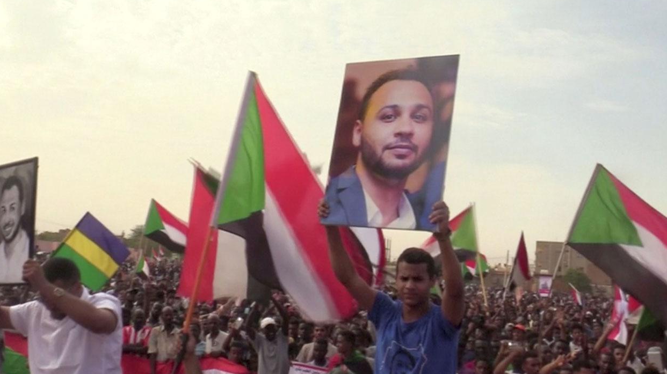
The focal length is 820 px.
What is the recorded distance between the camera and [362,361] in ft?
24.8

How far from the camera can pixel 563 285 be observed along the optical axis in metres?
60.7

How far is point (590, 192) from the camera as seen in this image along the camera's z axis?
895cm

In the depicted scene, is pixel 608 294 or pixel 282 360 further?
pixel 608 294

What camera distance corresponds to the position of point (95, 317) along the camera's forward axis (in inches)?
150

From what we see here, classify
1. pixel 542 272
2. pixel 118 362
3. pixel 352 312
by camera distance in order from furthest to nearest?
1. pixel 542 272
2. pixel 352 312
3. pixel 118 362

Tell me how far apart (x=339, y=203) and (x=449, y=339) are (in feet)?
4.02

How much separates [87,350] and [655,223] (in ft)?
22.9

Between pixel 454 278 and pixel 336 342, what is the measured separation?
513cm

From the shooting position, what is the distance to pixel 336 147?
4612mm

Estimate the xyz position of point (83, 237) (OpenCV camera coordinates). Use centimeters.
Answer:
(-367, 74, 1210)

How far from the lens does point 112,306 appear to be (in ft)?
13.2

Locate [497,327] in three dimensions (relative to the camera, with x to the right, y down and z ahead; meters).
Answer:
(2.81, 2.40, 14.12)

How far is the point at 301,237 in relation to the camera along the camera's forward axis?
707 centimetres

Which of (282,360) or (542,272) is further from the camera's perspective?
(542,272)

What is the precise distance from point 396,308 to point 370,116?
1373 mm

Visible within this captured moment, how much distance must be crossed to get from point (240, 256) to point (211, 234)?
12.1ft

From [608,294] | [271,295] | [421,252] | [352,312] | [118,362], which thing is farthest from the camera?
[608,294]

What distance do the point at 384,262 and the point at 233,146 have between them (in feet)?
14.9

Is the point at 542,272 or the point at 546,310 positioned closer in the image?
the point at 546,310

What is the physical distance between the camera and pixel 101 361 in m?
3.99

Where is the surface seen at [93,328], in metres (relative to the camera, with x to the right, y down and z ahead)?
(-1.11, 0.65, 3.82)

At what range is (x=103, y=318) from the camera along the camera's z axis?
3.85 metres
